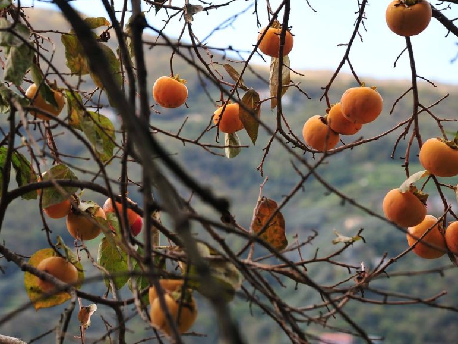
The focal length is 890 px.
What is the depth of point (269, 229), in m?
1.407
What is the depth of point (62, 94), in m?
1.465
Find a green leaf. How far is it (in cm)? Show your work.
Position in the image: (34, 280)
Opposite edges: (35, 309), (66, 246)
Size in the image = √((66 − 35)² + (309 − 246)²) = 70 px
Real size ≈ 10.4 cm
Distance from the camera = focal length × real size / size in the image = 890 × 10.4 / 70 = 132.2 cm
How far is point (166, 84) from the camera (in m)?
1.785
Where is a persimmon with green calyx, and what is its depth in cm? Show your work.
Position in the image: (174, 312)
Opposite edges: (150, 317), (196, 309)
Size in the image = √((196 − 150)² + (317 − 309)²) = 47 px
Real size ≈ 6.2 cm
Distance from the camera = focal length × real size / size in the image = 890 × 6.2 / 47 = 117.4 cm
